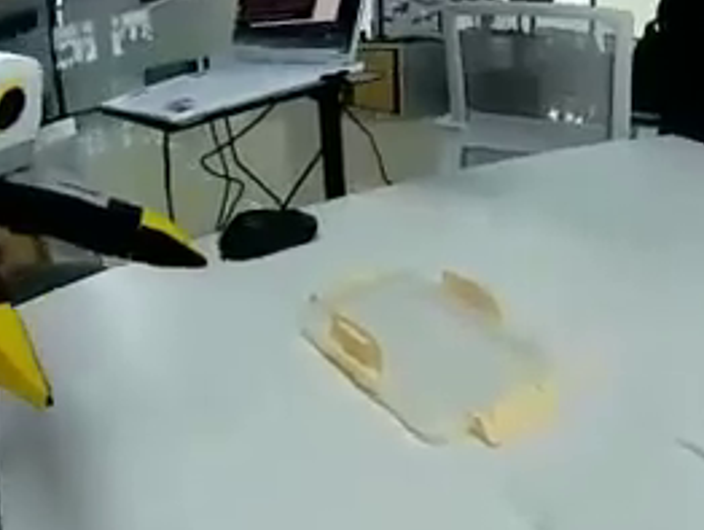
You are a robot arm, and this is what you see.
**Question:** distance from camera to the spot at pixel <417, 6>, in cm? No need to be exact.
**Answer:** 500 cm

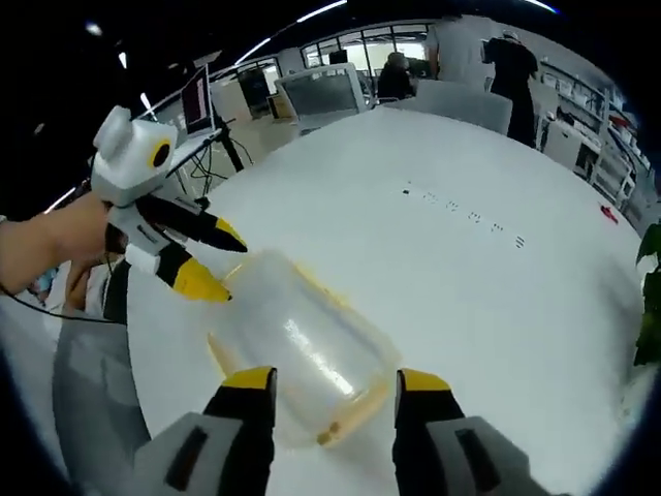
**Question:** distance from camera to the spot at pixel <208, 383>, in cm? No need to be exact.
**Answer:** 21 cm

